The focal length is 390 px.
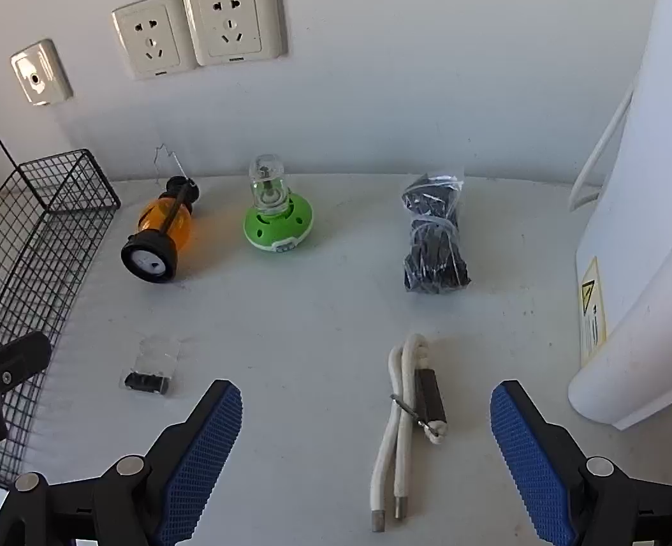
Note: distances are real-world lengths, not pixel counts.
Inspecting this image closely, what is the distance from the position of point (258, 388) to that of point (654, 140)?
0.312 metres

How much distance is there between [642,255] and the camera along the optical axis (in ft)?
0.561

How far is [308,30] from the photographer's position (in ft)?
0.952

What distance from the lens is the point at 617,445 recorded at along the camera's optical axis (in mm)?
216

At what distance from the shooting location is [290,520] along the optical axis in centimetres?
22.5

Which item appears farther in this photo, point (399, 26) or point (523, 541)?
point (399, 26)

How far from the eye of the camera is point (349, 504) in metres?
0.228

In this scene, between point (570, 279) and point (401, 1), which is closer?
point (401, 1)

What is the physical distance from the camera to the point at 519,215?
13.65 inches

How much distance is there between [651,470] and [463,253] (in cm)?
24.7

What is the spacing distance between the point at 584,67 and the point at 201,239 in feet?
1.305

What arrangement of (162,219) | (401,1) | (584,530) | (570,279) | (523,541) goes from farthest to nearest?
(162,219) → (570,279) → (401,1) → (523,541) → (584,530)

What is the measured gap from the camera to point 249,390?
28.4cm

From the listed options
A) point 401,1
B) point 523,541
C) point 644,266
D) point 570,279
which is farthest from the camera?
point 570,279

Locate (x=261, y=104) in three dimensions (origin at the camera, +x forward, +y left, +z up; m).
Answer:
(0.359, 0.076, 0.165)

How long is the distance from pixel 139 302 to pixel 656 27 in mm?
452

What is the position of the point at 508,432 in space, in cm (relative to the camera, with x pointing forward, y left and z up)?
(9.2, -4.5, -4.3)

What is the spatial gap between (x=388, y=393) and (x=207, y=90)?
32.4 centimetres

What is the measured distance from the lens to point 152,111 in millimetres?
374

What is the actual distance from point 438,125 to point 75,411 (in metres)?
0.429

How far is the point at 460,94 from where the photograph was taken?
1.048ft

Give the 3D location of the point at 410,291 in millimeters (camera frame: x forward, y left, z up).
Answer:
(301, -57, -14)

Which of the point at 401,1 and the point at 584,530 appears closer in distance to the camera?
the point at 584,530
